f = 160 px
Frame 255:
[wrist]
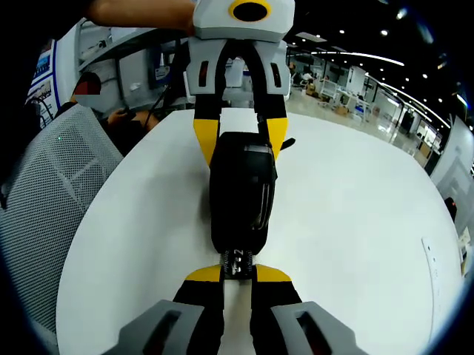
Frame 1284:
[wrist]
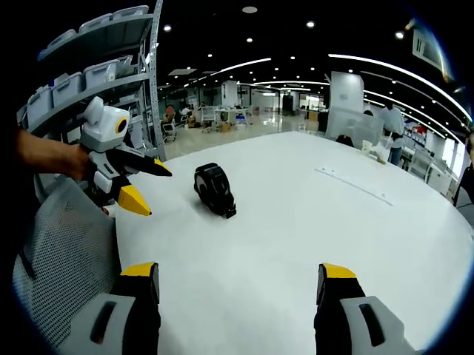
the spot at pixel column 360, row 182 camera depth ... 0.406 m
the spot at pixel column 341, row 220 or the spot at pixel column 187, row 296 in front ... The spot at pixel column 187, row 296
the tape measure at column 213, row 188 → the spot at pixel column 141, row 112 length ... 1.370 m
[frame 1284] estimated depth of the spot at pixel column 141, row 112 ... 1.105 m
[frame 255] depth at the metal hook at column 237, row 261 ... 0.114 m
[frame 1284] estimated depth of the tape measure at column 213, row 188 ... 0.281 m
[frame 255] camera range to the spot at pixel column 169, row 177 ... 0.201 m
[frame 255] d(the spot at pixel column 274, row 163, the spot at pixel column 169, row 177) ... 0.151 m
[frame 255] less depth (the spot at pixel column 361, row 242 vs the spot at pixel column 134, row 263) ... The spot at pixel column 134, row 263
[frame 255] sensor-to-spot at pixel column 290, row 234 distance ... 0.149 m
